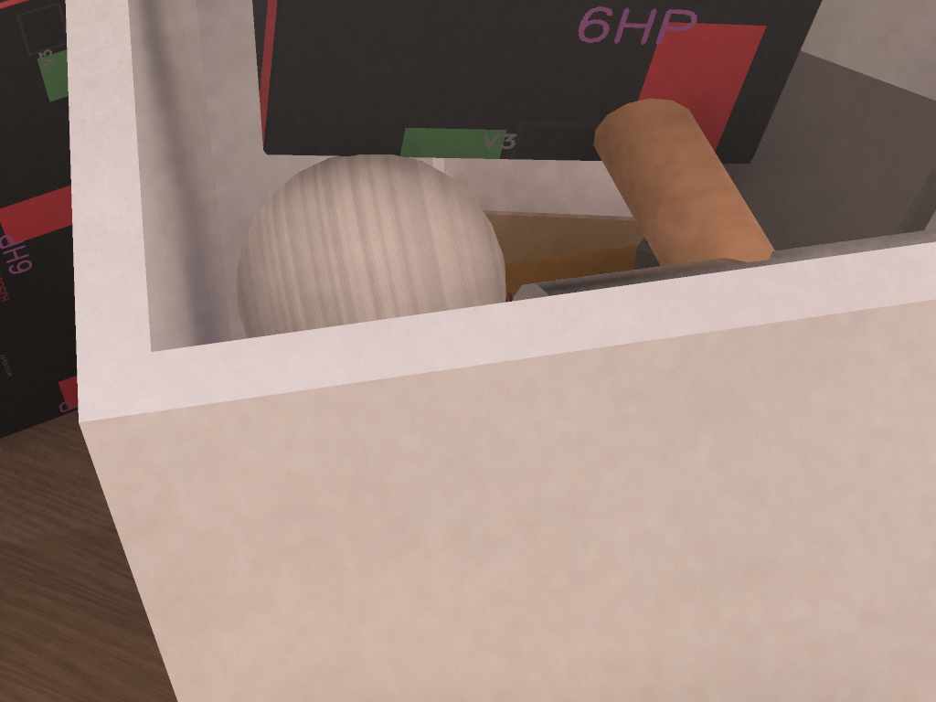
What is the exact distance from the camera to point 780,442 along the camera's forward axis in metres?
0.326

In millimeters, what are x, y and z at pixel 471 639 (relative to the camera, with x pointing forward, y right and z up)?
(370, 1, -64)

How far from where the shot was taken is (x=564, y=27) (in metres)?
0.375

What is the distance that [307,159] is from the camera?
2.027 ft

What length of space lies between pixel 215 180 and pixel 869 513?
32.9 cm

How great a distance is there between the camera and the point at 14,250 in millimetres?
484

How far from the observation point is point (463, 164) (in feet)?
1.666

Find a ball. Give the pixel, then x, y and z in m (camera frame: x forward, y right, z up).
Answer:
(366, 248), at (0.379, -0.023, 0.024)

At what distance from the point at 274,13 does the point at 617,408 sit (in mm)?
125

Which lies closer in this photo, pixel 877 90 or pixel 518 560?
pixel 518 560

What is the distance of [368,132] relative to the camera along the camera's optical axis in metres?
0.395

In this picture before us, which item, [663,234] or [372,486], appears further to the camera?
[663,234]

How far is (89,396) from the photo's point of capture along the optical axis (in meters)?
0.286

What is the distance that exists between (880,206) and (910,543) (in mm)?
99

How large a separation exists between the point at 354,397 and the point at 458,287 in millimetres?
101

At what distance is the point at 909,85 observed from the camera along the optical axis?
0.546m

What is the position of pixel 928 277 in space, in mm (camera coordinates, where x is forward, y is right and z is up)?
(299, 83, 13)
